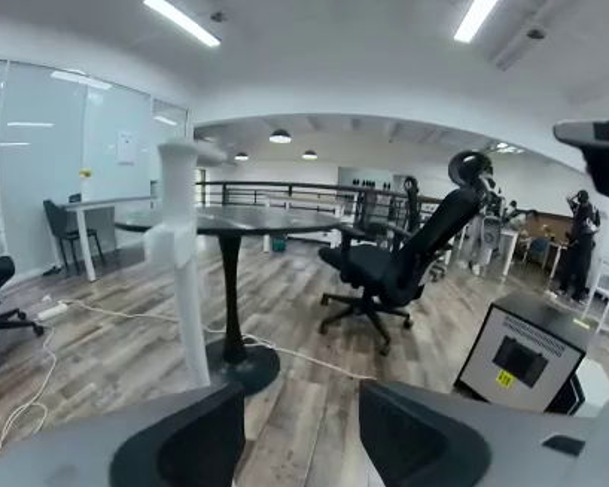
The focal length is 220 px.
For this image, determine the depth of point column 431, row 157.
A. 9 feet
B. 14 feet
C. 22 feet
B. 14 feet
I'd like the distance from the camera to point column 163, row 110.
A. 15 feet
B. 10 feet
B. 10 feet
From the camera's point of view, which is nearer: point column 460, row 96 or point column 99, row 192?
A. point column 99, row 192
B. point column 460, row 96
A. point column 99, row 192
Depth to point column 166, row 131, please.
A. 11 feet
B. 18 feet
A. 11 feet
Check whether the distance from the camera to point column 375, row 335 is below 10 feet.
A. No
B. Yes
B. Yes
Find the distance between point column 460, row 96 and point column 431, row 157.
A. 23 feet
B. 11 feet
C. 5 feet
C. 5 feet
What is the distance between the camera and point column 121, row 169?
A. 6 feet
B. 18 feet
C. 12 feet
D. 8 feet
D. 8 feet
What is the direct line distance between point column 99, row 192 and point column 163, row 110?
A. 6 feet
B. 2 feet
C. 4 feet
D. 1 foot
A. 6 feet
